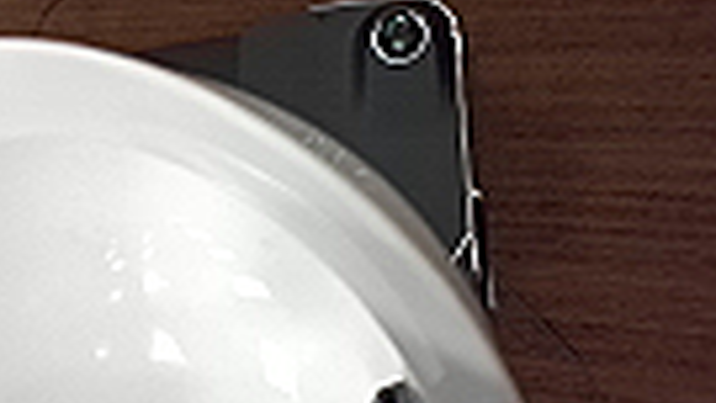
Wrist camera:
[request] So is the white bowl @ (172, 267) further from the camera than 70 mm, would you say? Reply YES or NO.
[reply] YES
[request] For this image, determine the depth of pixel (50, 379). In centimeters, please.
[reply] 16.0 cm
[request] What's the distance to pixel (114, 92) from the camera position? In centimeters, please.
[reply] 12.2 cm
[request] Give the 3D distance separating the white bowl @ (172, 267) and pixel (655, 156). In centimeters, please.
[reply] 61.8 cm
